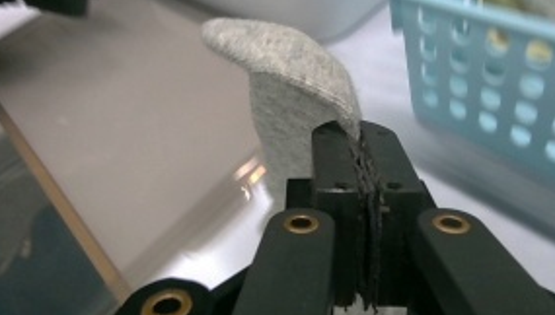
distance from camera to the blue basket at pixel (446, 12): 150 mm
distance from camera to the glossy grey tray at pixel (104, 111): 297 mm
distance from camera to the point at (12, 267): 234 mm
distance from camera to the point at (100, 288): 211 mm
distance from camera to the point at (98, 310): 204 mm
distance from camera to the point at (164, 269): 208 mm
